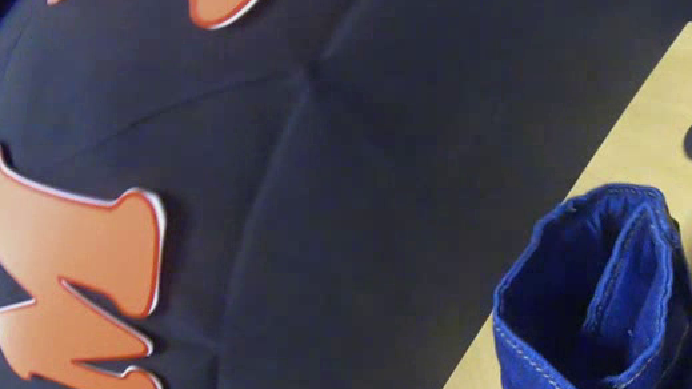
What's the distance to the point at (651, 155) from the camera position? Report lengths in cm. 34.3 cm
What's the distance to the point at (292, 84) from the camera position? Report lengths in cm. 37.9 cm
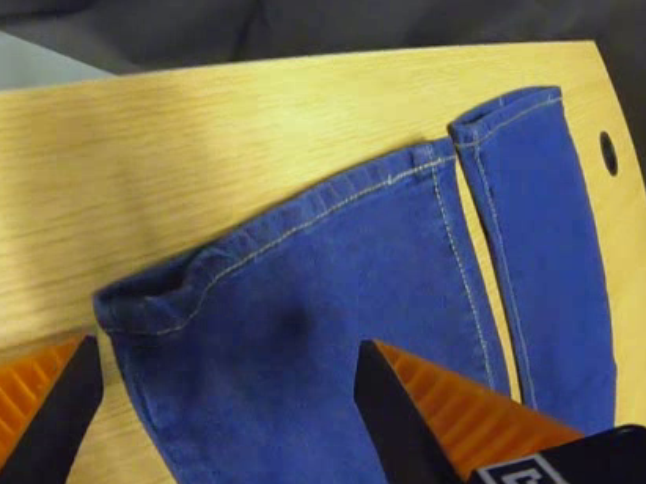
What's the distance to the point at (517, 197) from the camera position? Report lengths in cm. 36.0 cm
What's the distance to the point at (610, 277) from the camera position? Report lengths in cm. 50.6 cm
